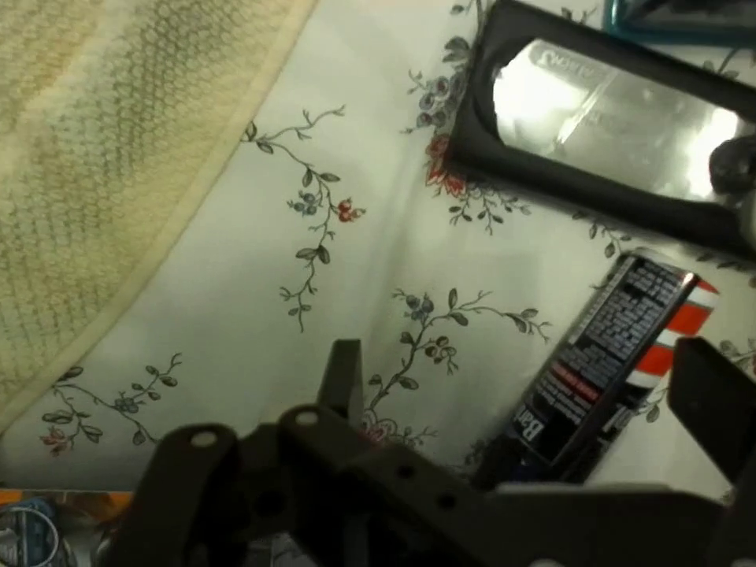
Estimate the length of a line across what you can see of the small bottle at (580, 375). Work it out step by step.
Actual size ≈ 3.4 cm
Endpoints: (550, 354), (630, 410)
Size in the image = √((630 - 550)² + (410 - 354)²) = 98 px
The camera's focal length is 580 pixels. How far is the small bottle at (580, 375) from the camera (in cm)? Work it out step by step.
Distance = focal length · actual size / size in the image = 580 · 3.4 / 98 = 20.1 cm
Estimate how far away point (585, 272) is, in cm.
21.9
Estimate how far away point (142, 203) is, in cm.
19.2
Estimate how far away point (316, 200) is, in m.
0.20
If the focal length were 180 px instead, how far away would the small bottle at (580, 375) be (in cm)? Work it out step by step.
Distance = focal length · actual size / size in the image = 180 · 3.4 / 98 = 6.2 cm
